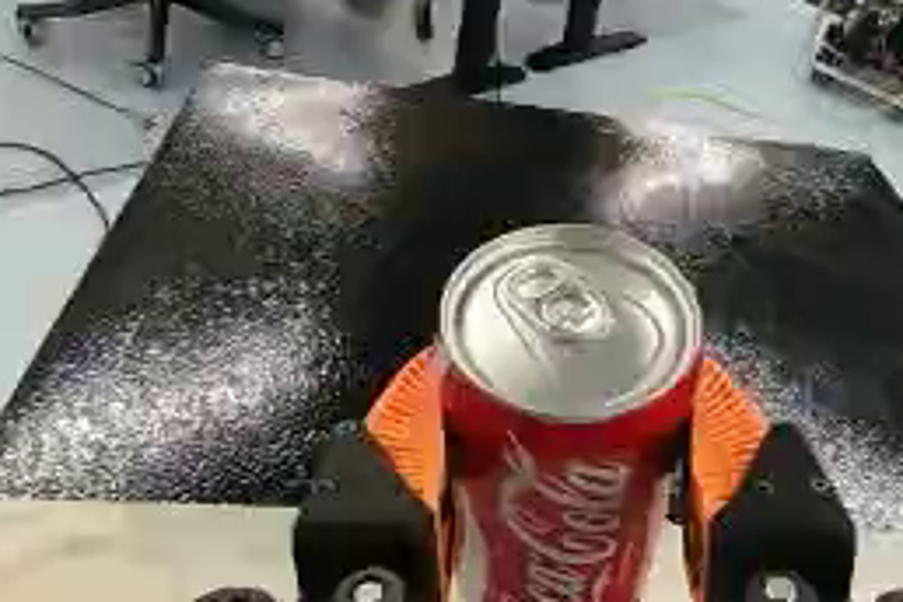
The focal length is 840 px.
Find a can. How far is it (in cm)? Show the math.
Location: (572, 323)
Edge pixels: (449, 435), (677, 435)
Size in pixels = 677 - 449 = 228 px
True size ≈ 3.7 cm
Depth = focal length · true size / size in pixels = 840 · 3.7 / 228 = 13.6 cm
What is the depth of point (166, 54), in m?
2.212
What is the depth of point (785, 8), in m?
3.744
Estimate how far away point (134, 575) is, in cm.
25.4
